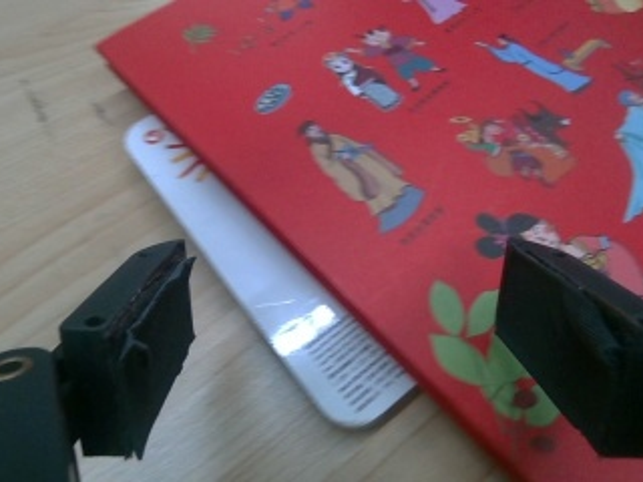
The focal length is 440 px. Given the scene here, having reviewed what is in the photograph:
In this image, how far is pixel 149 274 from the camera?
7.7 centimetres

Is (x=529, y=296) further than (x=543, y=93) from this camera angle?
No

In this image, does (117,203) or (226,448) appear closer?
(226,448)

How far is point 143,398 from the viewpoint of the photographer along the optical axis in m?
0.069

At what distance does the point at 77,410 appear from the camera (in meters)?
0.062

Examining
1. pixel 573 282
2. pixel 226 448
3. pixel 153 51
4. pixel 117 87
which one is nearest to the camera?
pixel 573 282

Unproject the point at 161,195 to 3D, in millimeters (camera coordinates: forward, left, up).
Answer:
(143, 54, 15)

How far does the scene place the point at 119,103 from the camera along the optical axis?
17.6cm

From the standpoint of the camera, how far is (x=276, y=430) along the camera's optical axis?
0.119 meters

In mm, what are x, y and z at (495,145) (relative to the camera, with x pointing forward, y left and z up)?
(137, -53, 29)

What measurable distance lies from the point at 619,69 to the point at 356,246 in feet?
0.372

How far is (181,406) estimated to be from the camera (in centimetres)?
12.1

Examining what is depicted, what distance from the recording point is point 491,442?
10.1 cm

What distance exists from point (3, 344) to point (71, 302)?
0.90 inches

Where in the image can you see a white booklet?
[274, 302]

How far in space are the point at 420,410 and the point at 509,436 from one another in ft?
0.086

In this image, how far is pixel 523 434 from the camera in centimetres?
9.7

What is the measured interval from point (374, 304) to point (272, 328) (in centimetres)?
3.0
